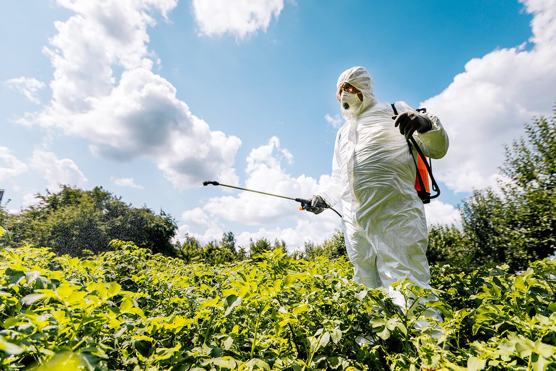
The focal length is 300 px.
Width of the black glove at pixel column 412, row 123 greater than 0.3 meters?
no
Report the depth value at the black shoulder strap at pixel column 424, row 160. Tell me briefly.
The depth is 1.7 meters.
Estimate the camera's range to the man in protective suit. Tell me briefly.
1.6 meters or so.
